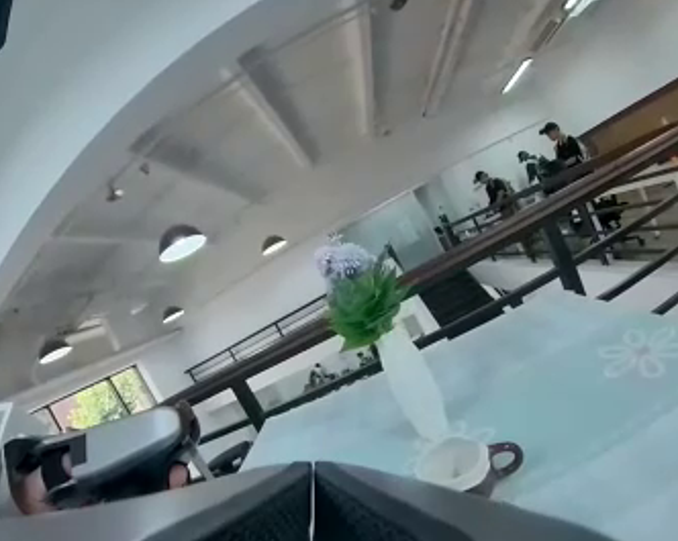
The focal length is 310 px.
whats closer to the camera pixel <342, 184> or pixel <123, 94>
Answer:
pixel <123, 94>
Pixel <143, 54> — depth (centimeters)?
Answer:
107.3
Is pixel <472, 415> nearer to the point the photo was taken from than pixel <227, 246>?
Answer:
yes
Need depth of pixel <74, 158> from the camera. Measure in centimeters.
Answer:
111.4
